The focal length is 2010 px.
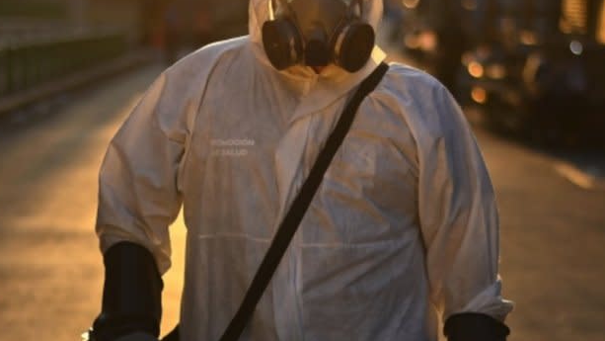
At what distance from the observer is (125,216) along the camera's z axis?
143 inches

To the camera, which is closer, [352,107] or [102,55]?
[352,107]

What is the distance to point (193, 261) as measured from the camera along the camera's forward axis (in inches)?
144

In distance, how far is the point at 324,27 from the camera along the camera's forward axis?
3.59 meters

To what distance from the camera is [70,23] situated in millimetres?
64191

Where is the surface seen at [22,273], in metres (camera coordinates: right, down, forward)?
(-1.65, 0.60, 11.83)

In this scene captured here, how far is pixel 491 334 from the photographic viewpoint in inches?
139

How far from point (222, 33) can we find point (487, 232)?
55275 millimetres

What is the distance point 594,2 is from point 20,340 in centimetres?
3364

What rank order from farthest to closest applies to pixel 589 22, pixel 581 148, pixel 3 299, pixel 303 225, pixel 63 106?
pixel 589 22 → pixel 63 106 → pixel 581 148 → pixel 3 299 → pixel 303 225

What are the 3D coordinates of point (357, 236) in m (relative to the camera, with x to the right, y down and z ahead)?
(0.10, 0.12, 3.51)

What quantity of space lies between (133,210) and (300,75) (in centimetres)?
39

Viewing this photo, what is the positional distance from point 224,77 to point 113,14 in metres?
72.6

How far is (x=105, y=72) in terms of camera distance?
45.4 m

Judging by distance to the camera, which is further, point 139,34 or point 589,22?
point 139,34

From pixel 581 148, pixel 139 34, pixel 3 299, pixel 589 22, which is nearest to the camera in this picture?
pixel 3 299

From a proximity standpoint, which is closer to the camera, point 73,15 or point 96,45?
point 96,45

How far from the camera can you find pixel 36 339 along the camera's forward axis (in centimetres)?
946

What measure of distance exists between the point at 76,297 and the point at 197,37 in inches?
1291

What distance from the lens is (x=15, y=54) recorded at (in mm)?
32556

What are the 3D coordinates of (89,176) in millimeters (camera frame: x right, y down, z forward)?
(-1988, 55, 18756)

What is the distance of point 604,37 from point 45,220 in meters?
26.0

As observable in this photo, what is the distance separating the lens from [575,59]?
26.5 meters
